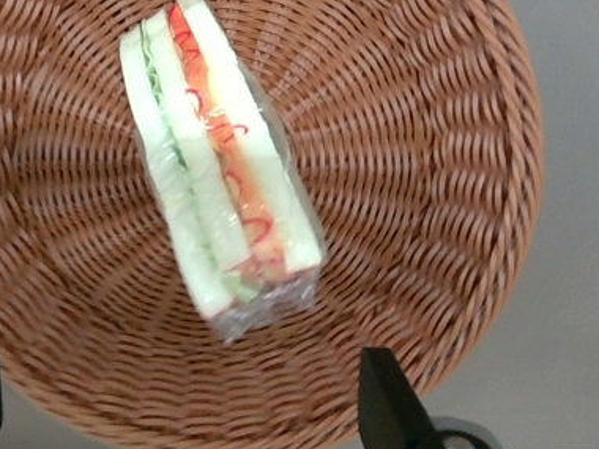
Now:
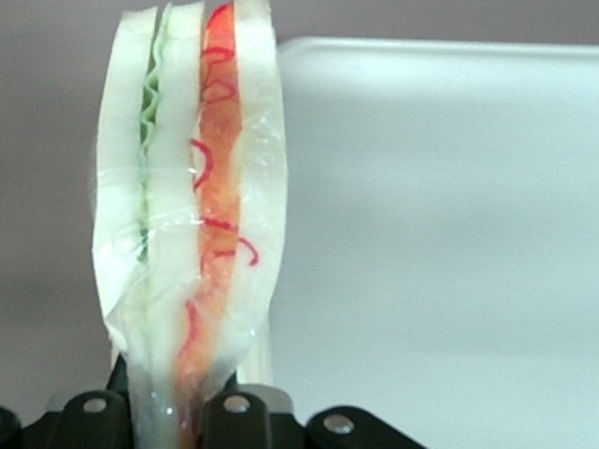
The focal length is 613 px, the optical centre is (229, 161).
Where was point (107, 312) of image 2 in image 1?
moved
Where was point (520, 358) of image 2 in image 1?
out of view
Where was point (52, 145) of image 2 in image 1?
[568, 213]
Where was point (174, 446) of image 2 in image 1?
moved
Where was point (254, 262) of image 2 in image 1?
moved
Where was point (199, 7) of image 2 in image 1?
moved
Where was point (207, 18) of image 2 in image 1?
moved
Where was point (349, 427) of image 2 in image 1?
on the gripper
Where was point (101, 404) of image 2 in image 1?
on the gripper
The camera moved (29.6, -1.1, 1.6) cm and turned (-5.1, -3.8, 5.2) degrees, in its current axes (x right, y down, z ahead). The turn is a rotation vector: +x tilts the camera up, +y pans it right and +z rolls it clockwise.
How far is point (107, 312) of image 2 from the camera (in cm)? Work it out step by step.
Same point in image 1: it moved, so can't triangulate
Depth by eye ≈ 13.0 cm
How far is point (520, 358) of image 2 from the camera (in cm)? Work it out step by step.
Same point in image 1: out of view, so can't triangulate
Depth by eye ≈ 32.1 cm
